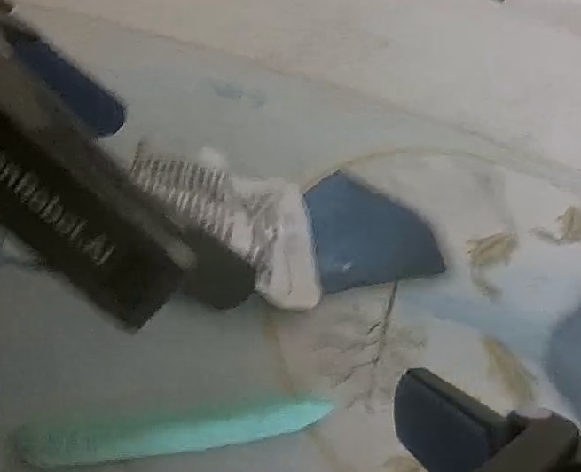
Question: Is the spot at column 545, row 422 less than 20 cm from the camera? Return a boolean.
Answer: True

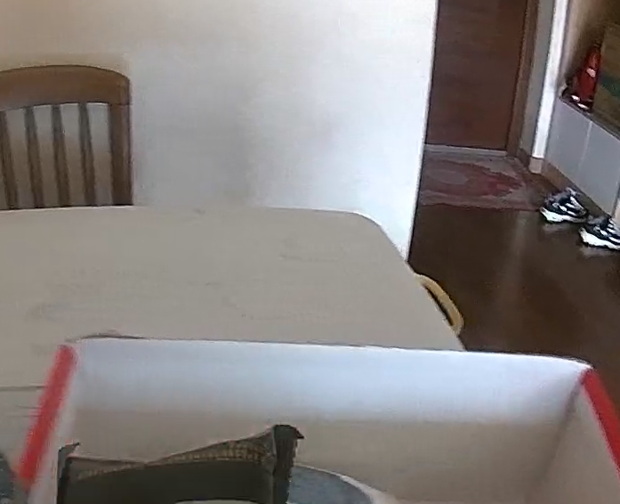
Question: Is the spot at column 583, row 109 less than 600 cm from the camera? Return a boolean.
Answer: True

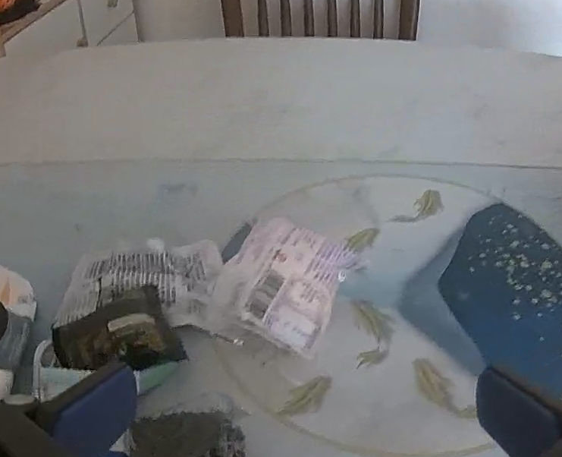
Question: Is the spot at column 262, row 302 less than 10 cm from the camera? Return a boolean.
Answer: False

